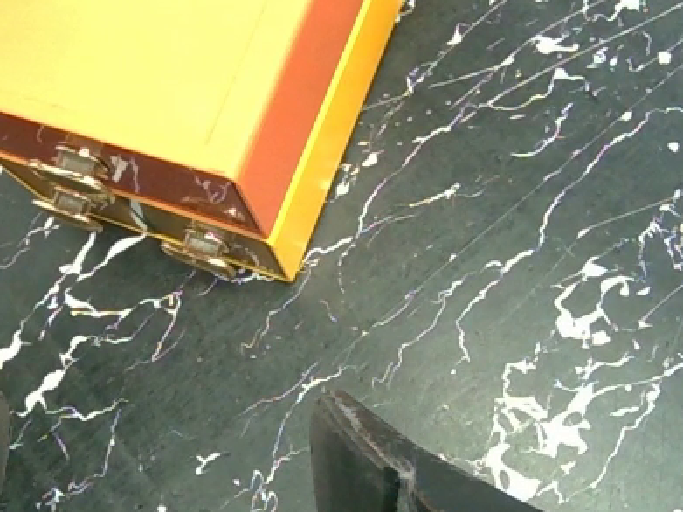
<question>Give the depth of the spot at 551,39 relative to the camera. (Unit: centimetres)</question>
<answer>43.9 centimetres</answer>
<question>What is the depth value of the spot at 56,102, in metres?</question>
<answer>0.286 metres</answer>
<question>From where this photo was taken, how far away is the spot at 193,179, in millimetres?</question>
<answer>287 millimetres</answer>
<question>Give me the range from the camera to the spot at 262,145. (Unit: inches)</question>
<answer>11.2 inches</answer>
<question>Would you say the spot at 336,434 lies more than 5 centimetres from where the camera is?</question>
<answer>yes</answer>
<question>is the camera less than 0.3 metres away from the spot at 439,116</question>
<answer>no</answer>
